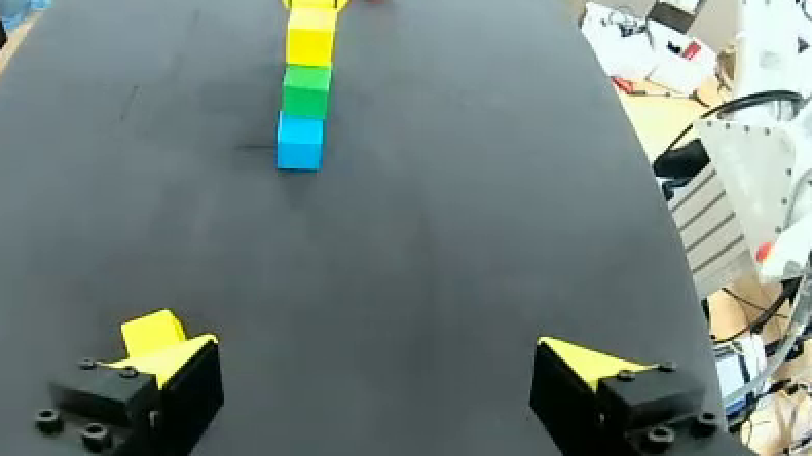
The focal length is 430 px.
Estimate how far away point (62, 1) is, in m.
0.394
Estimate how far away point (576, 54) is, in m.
0.475
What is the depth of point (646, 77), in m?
1.819
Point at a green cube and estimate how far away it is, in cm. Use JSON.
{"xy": [307, 85], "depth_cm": 27.7}
